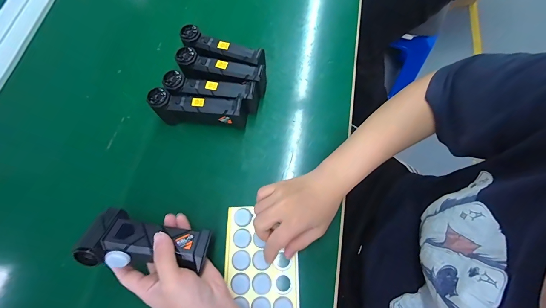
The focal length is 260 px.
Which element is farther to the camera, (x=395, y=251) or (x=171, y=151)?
(x=171, y=151)

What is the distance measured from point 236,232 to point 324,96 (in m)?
0.286

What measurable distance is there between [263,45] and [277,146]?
0.220m

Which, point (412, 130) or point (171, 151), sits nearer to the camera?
point (412, 130)

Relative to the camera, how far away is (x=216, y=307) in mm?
311

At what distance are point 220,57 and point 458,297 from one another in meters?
0.460

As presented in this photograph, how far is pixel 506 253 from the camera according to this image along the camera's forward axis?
0.834 feet

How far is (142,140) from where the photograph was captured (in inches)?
20.66

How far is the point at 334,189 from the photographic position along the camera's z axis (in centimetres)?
38.1

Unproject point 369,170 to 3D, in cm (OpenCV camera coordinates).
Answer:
(14.2, 2.5, 38.6)

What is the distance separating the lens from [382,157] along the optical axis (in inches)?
15.04

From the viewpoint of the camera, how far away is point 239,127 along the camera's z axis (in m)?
0.460

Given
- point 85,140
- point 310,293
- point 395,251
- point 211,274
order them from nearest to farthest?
point 211,274 < point 310,293 < point 395,251 < point 85,140

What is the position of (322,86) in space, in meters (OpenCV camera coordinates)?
(0.093, -0.126, 0.488)

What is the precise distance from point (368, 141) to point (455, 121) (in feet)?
0.353

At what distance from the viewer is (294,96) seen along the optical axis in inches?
19.04

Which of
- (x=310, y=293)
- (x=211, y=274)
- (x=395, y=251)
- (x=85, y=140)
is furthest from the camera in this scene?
(x=85, y=140)

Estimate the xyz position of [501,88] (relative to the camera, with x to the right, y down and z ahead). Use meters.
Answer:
(0.249, -0.071, 0.284)

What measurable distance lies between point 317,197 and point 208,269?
17.8 cm

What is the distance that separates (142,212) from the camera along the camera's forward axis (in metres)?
0.457

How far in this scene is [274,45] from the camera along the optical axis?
1.757 feet

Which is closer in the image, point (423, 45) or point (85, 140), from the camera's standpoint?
point (85, 140)

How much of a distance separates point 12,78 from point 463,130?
2.273 ft
